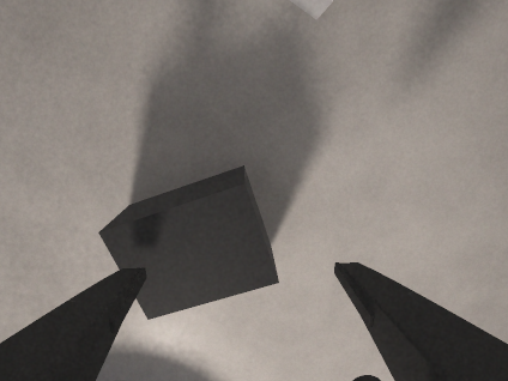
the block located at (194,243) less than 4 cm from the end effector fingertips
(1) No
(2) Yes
2
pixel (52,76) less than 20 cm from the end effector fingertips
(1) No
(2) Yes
2
